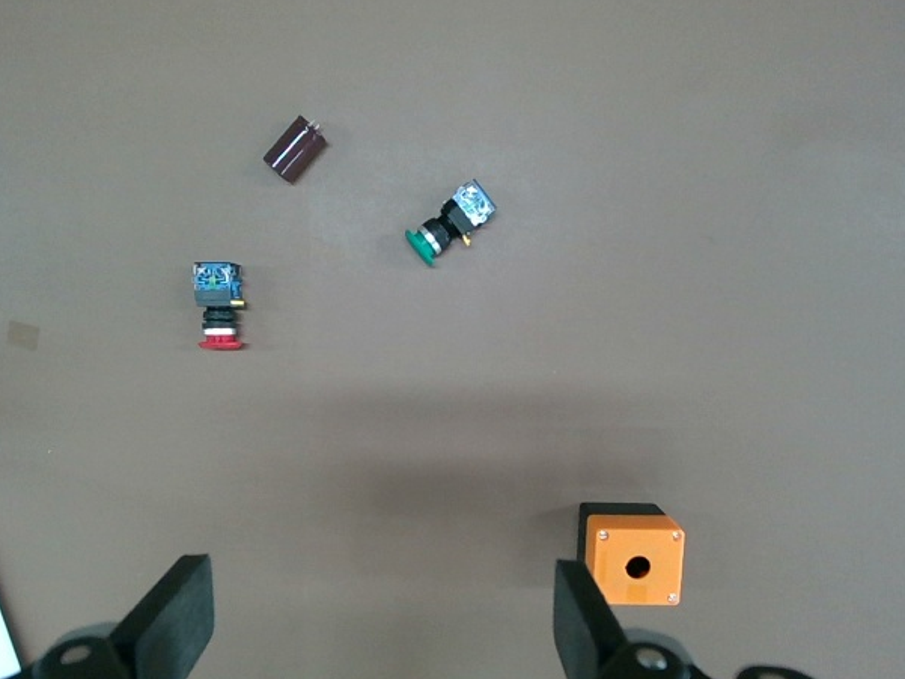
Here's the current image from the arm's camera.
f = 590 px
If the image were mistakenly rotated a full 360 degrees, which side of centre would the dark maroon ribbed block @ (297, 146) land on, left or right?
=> Left.
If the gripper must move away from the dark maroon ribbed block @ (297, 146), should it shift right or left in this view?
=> Right.
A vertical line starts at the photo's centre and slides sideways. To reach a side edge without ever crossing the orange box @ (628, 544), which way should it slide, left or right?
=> Left.
